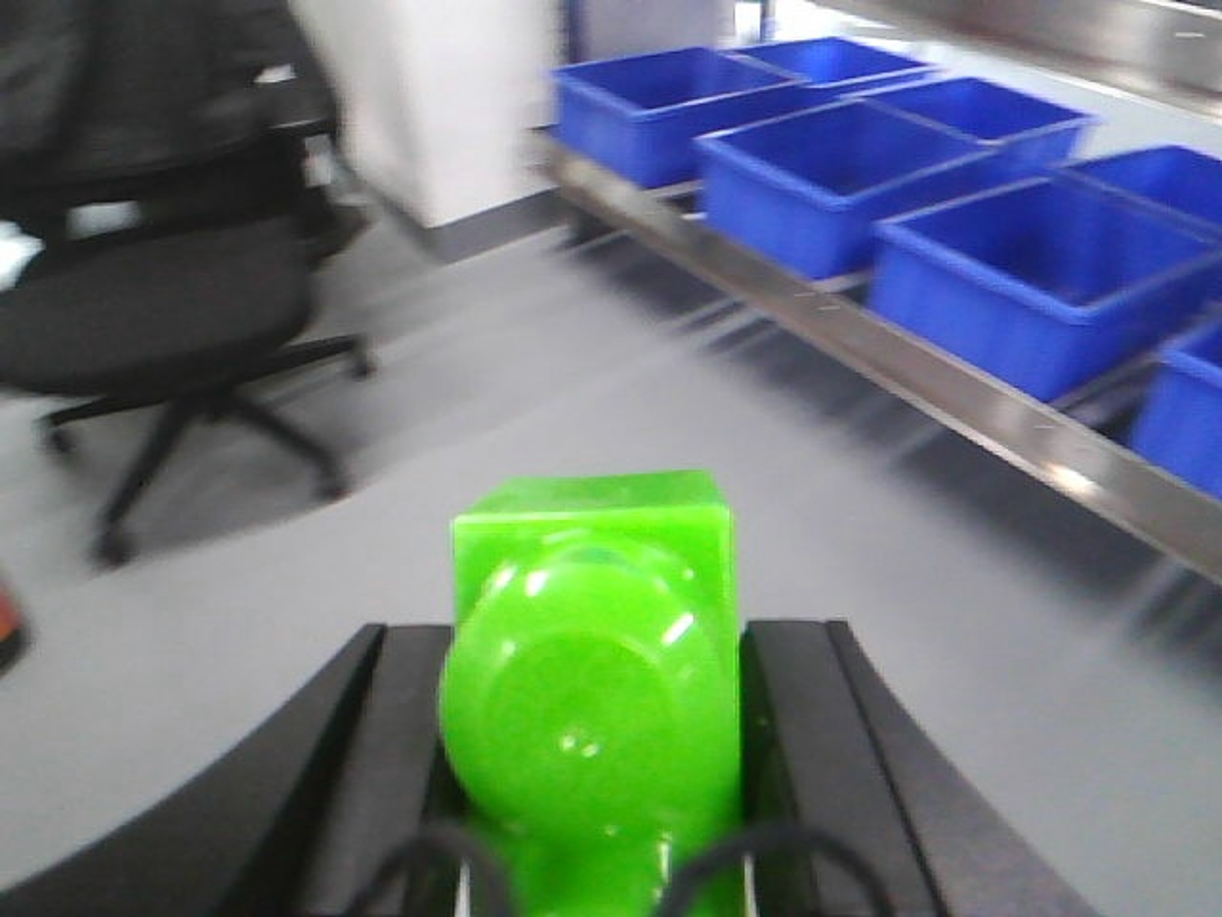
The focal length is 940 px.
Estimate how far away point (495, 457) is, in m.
1.816
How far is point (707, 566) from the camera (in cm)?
10.5
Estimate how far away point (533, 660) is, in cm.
9.3
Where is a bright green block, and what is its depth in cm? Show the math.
Position in the image: (592, 669)
Edges: (441, 697), (737, 693)
Size in pixels = √((737 - 441)² + (697 - 693)²) = 296 px
Physical size ≈ 3.0 cm
Depth = focal length × physical size / size in pixels = 940 × 3.0 / 296 = 9.5 cm
